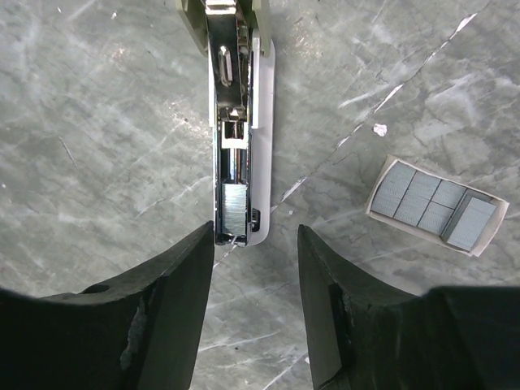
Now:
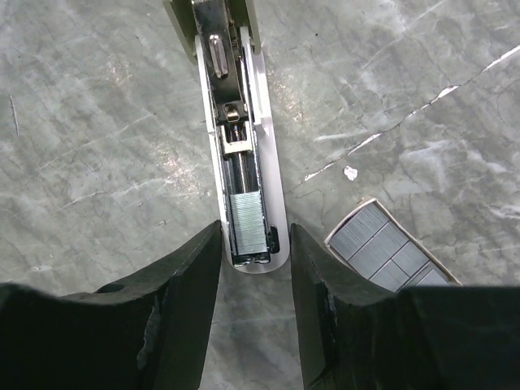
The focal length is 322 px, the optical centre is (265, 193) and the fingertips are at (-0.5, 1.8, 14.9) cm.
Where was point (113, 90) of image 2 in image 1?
[143, 108]
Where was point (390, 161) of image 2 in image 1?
[417, 108]
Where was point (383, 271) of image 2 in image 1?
[428, 214]
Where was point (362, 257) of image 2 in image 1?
[405, 209]
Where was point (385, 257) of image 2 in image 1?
[425, 202]
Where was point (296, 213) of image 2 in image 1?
[336, 177]
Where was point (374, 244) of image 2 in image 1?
[411, 194]
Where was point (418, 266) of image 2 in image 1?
[458, 197]
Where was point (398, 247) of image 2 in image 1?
[434, 189]
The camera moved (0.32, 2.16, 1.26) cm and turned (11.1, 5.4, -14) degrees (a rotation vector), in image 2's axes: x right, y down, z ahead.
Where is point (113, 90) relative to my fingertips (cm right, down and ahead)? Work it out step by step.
In image 1: (143, 108)
Lens distortion: small
Without the rotation = (143, 108) rotated by (-11.1, -5.4, 14) degrees = (130, 140)
Disparity in y = 140 - 90 = 50 px
Pixels from centre = 140 - 193 = -53 px
Depth = (focal length · move down - pixels from centre · move ahead) / disparity = (322 · 2.16 - (-53) · 1.26) / 50 = (695.52 - (-66.78)) / 50 = 762.3 / 50 = 15.2 cm
Right of the camera = (x - centre x) · depth / focal length = (113 - 265) · 15.2 / 322 = -7.2 cm
Down from the camera = (y - centre y) · depth / focal length = (90 - 193) · 15.2 / 322 = -4.9 cm
Offset = (right, down, depth) - fingertips = (-7.2, -4.9, 15.2) - (-0.5, 1.8, 14.9) = (-6.7, -6.7, 0.3) cm
Between the fingers? no
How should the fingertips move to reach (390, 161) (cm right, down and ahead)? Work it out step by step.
In image 1: (417, 108)
Lens distortion: small
Without the rotation = (417, 108) rotated by (-11.1, -5.4, 14) degrees = (386, 207)
Disparity in y = 207 - 161 = 46 px
Pixels from centre = 207 - 193 = 14 px
Depth = (focal length · move down - pixels from centre · move ahead) / disparity = (322 · 2.16 - 14 · 1.26) / 46 = (695.52 - 17.64) / 46 = 677.88 / 46 = 14.7 cm
Right of the camera = (x - centre x) · depth / focal length = (390 - 265) · 14.7 / 322 = 5.7 cm
Down from the camera = (y - centre y) · depth / focal length = (161 - 193) · 14.7 / 322 = -1.5 cm
Offset = (right, down, depth) - fingertips = (5.7, -1.5, 14.7) - (-0.5, 1.8, 14.9) = (6.2, -3.3, -0.2) cm
Between the fingers? no
